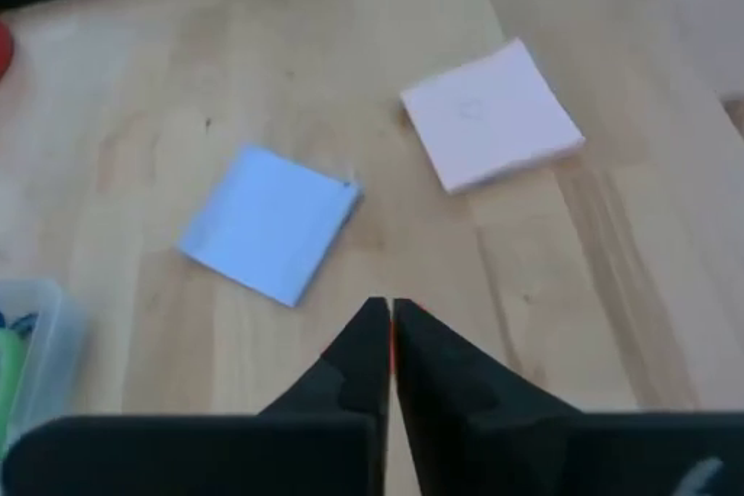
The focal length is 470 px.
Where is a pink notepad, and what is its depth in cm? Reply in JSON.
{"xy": [492, 121], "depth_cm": 25.5}
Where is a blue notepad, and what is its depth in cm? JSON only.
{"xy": [266, 225], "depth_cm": 26.0}
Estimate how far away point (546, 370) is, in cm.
20.3
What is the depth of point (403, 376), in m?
0.09
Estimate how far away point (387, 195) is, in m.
0.26
